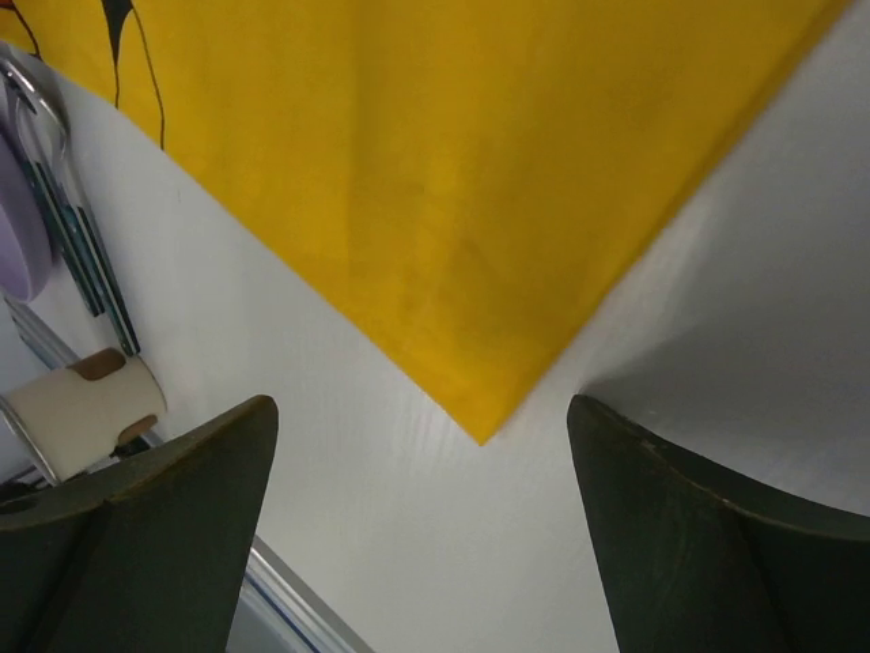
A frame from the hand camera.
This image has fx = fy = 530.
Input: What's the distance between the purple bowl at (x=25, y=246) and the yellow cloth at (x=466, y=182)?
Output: about 371 mm
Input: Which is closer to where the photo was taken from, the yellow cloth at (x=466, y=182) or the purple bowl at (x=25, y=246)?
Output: the yellow cloth
